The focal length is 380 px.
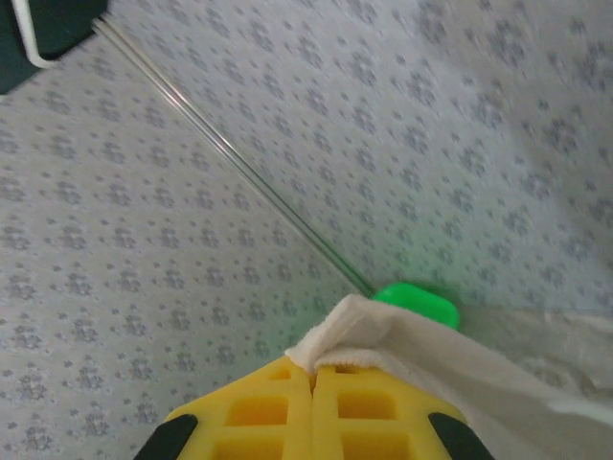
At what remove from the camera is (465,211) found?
0.612m

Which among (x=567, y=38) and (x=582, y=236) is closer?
(x=567, y=38)

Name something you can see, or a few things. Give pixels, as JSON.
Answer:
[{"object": "cream shirt", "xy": [383, 335]}]

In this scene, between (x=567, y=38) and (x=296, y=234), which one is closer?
(x=567, y=38)

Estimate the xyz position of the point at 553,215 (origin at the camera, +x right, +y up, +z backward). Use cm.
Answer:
(34.6, 2.2, -52.3)

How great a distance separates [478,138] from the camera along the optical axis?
495mm

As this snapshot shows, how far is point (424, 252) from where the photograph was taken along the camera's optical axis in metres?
0.768

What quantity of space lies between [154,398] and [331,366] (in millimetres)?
782

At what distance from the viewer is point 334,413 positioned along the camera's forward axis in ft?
0.212

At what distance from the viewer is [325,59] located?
535 mm

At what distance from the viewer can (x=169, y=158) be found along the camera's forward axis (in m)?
0.800

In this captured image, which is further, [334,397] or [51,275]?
[51,275]

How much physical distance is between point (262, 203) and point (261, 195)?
21mm

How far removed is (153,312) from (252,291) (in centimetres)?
21.8

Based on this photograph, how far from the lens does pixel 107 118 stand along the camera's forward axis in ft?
2.440

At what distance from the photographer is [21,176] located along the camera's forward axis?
66.0cm

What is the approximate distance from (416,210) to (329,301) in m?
0.397

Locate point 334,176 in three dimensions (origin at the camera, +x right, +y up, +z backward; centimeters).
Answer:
(5.3, 10.6, -73.9)
